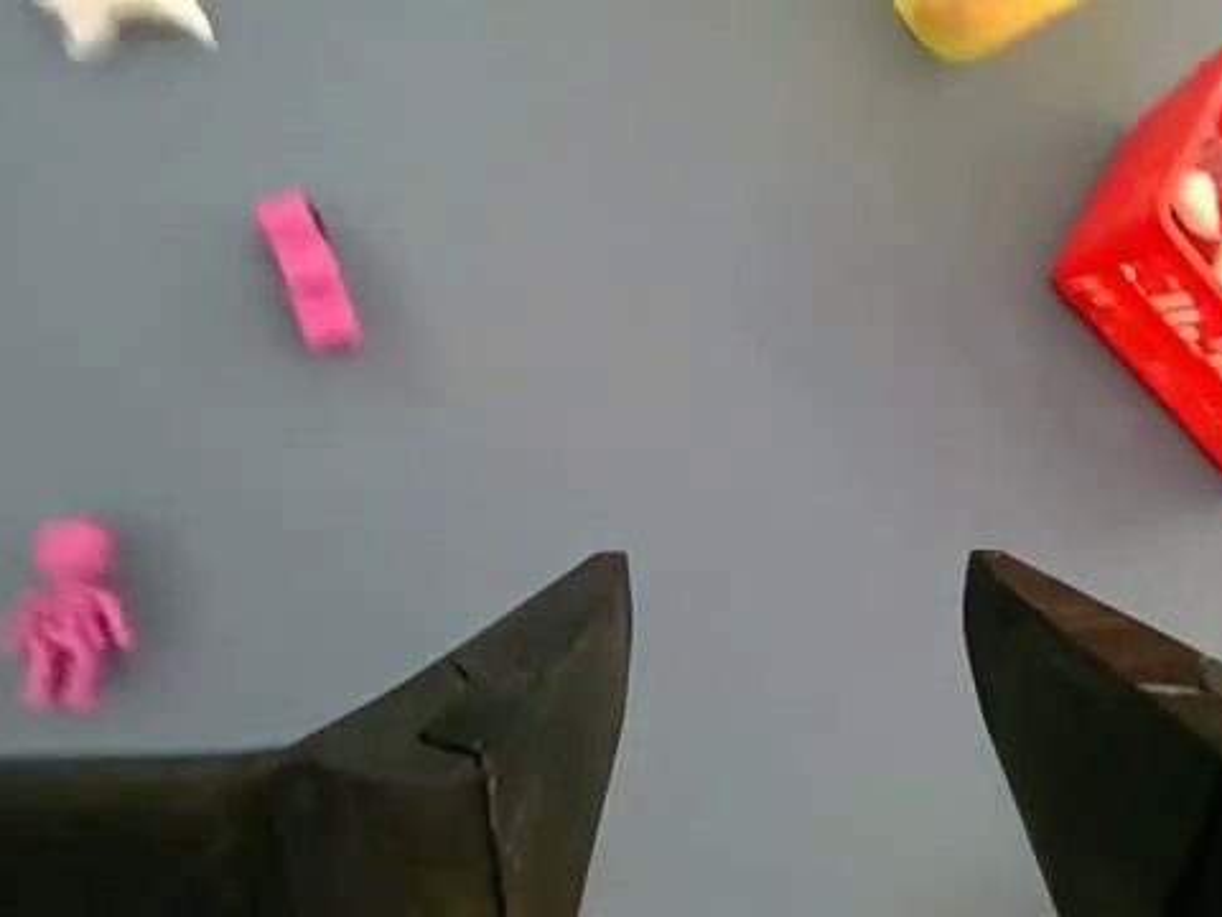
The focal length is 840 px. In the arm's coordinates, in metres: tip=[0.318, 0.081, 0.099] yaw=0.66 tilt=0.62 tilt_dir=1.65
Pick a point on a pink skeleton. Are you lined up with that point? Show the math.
Pink skeleton: pixel (64, 627)
Going straight down, the gripper lands at: (613, 592)
Gap right in the picture ≈ -0.108 m
Gap up in the picture ≈ -0.006 m
Picture right, in the arm's axes = (cos(yaw), sin(yaw)) = (cos(0.66), sin(0.66)) = (0.790, 0.613)
Picture up, in the arm's axes = (-sin(yaw), cos(yaw)) = (-0.613, 0.790)
Move = gap right * picture right + gap up * picture up = -0.108 * (0.790, 0.613) + (-0.006) * (-0.613, 0.790) = (-0.082, -0.071) m
New position = tip + move = (0.318, 0.081) + (-0.082, -0.071) = (0.236, 0.010) m
Length of the move = sqrt((-0.082)^2 + (-0.071)^2) = 0.108 m
Lined up (within 0.02 m)? 0.108 >= 0.02, so no
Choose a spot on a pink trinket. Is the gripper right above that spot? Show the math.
Pink trinket: pixel (286, 217)
Going straight down, the gripper lands at: (613, 592)
Gap right in the picture ≈ -0.077 m
Gap up in the picture ≈ 0.079 m
Picture right, in the arm's axes = (cos(yaw), sin(yaw)) = (cos(0.66), sin(0.66)) = (0.790, 0.613)
Picture up, in the arm's axes = (-sin(yaw), cos(yaw)) = (-0.613, 0.790)
Move = gap right * picture right + gap up * picture up = -0.077 * (0.790, 0.613) + 0.079 * (-0.613, 0.790) = (-0.109, 0.015) m
New position = tip + move = (0.318, 0.081) + (-0.109, 0.015) = (0.209, 0.096) m
Length of the move = sqrt((-0.109)^2 + 0.015^2) = 0.110 m
Lined up (within 0.02 m)? 0.110 >= 0.02, so no
